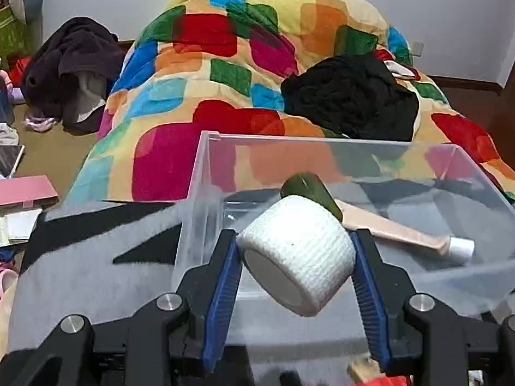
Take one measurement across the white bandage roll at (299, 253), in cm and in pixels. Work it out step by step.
Actual size ≈ 3.4 cm
Opposite edges: (260, 214), (337, 291)
Apparent size = √((337 - 260)² + (291 - 214)²) = 109 px
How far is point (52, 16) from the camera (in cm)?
131.3
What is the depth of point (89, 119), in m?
0.78
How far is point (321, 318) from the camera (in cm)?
18.3
